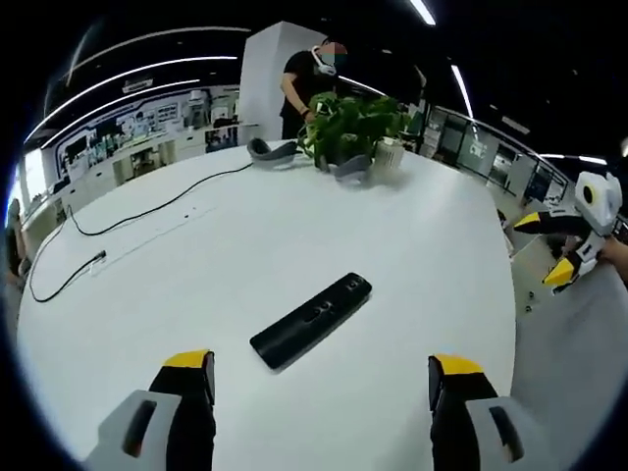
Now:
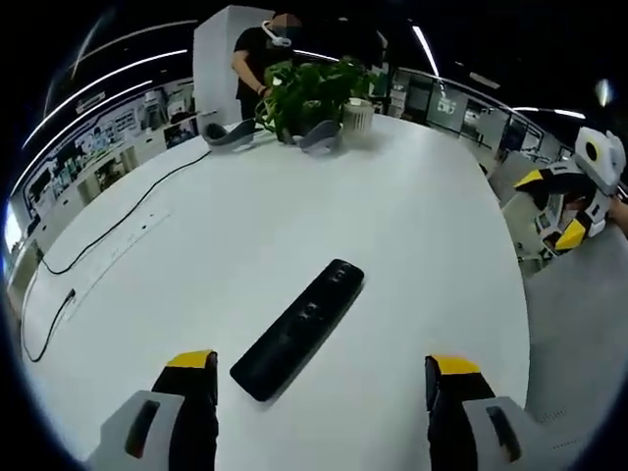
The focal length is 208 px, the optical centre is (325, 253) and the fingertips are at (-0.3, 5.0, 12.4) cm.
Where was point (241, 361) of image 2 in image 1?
[262, 333]
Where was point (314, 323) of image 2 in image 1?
[327, 315]
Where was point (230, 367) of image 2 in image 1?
[250, 338]
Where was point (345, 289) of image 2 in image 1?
[355, 297]
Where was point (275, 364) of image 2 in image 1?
[290, 340]
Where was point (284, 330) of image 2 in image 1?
[303, 316]
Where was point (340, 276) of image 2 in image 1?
[353, 285]
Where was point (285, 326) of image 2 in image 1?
[304, 313]
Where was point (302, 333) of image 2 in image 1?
[317, 320]
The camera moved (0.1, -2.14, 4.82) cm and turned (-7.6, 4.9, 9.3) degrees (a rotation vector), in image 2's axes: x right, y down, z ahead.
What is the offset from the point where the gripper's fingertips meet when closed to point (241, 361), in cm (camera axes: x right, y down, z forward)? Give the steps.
In image 1: (262, 333)
Lens distortion: too large to triangulate
Depth ≈ 13.6 cm
Right of the camera ≈ -6.5 cm
Down from the camera ≈ 8.4 cm
Offset = (right, down, depth) - fingertips = (-6.5, 8.4, 13.6) - (-0.3, 5.0, 12.4) = (-6.2, 3.4, 1.2) cm
Would the fingertips close on that exact spot? no
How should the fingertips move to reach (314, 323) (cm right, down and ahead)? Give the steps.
In image 1: (327, 315)
Lens distortion: small
With the camera's turn undone = (327, 315) rotated by (7.6, -4.9, -9.3) degrees = (317, 286)
Parallax in y = 286 - 323 = -37 px
Pixels from centre = 286 - 253 = 33 px
Depth = (focal length × move down - pixels from centre × move ahead) / parallax = (208 × (-2.14) - 33 × 4.82) / (-37) = (-445.12 - 159.06) / (-37) = -604.18 / (-37) = 16.3 cm
Right of the camera ≈ -0.9 cm
Down from the camera ≈ 5.7 cm
Offset = (right, down, depth) - fingertips = (-0.9, 5.7, 16.3) - (-0.3, 5.0, 12.4) = (-0.6, 0.7, 3.9) cm
Would the fingertips close on that exact spot? no
